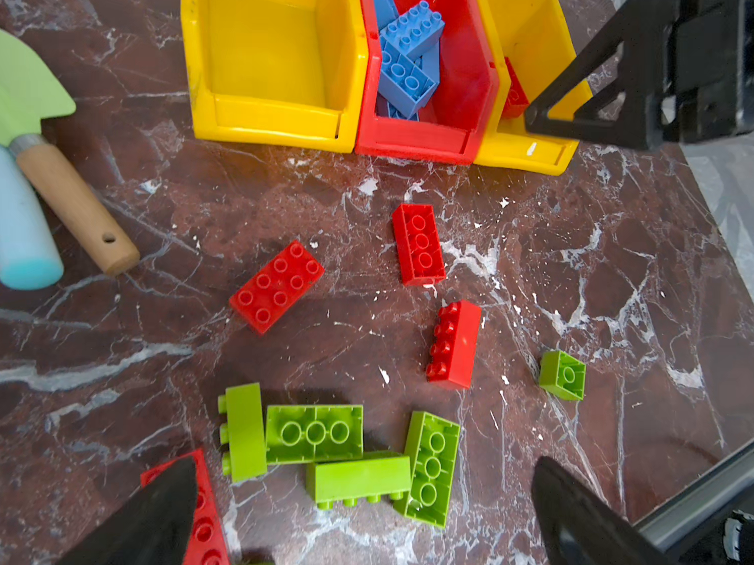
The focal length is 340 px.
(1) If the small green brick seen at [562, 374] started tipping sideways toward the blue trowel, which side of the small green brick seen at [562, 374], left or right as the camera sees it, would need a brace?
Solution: left
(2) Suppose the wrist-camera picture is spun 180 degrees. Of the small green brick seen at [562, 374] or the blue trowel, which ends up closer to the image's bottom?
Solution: the blue trowel
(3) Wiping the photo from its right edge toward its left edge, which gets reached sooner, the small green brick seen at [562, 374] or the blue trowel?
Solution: the small green brick
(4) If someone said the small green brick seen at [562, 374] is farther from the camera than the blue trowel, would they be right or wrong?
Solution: right
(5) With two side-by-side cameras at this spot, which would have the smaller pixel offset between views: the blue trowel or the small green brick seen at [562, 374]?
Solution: the small green brick
